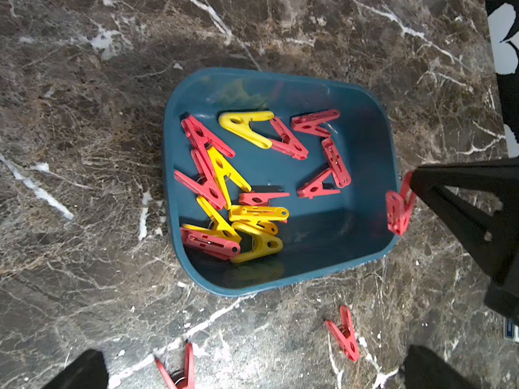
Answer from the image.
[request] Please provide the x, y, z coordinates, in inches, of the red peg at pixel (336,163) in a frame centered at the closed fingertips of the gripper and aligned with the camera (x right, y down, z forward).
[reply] [3.8, -3.0, 10.1]
